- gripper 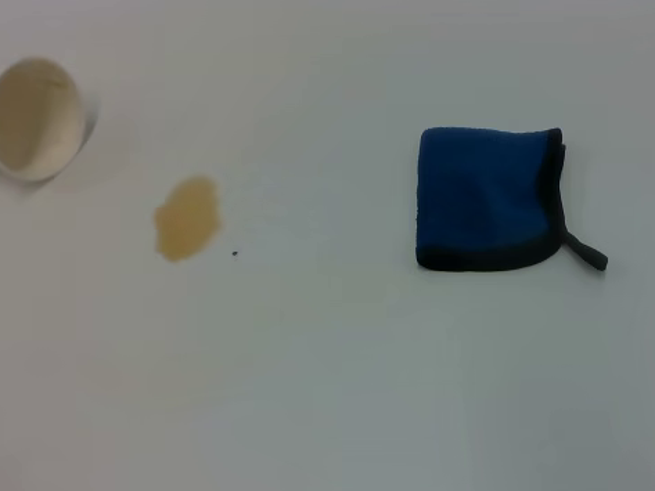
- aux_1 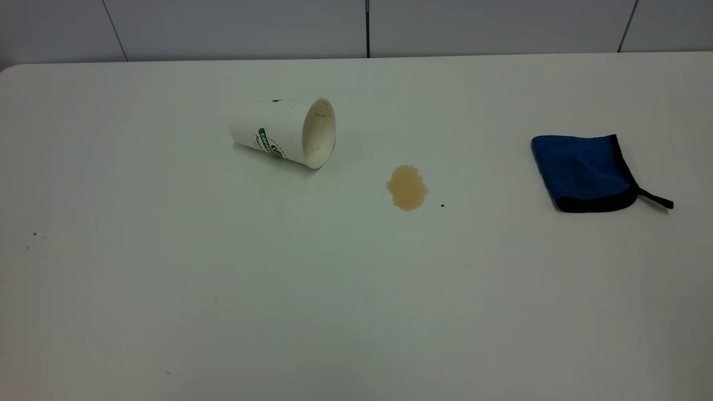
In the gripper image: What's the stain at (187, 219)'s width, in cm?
4.8 cm
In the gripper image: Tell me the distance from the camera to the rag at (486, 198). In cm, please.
60.0 cm
